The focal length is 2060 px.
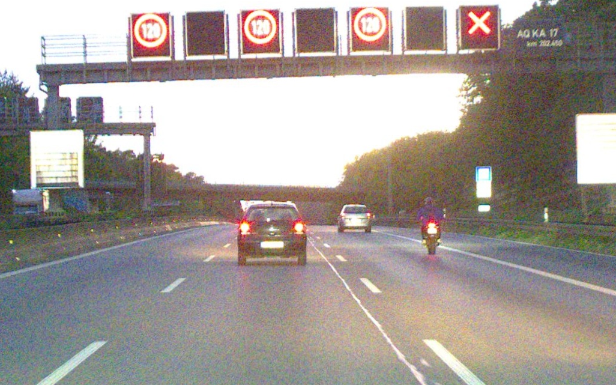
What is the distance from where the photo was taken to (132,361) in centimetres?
1920

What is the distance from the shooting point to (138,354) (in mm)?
20143

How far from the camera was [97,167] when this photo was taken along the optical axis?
71.3 metres

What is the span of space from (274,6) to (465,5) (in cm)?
660

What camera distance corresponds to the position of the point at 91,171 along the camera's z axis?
71.3 m

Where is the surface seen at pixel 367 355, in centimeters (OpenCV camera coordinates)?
(58, 158, 1996)

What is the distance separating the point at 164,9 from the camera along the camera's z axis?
71.3 m

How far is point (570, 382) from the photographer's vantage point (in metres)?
17.3

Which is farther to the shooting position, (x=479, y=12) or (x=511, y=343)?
(x=479, y=12)

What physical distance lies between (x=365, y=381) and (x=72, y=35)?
55.6 metres

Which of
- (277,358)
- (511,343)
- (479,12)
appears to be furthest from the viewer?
(479,12)

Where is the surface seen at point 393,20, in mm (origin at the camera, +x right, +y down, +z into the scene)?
(2974, -5925, 71520)

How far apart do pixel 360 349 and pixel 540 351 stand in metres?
1.86

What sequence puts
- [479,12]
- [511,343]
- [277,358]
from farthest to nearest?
[479,12], [511,343], [277,358]

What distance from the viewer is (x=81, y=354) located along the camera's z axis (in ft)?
66.3

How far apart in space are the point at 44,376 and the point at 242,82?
54.3 metres

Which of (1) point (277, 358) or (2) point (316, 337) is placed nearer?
(1) point (277, 358)

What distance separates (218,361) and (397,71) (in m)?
53.2

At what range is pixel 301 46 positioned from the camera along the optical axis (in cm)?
7121

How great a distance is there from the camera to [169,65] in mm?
71887

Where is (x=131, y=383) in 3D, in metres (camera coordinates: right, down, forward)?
(-1.45, 1.57, 16.97)

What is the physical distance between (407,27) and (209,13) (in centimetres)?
686

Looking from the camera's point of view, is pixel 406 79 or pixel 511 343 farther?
pixel 406 79
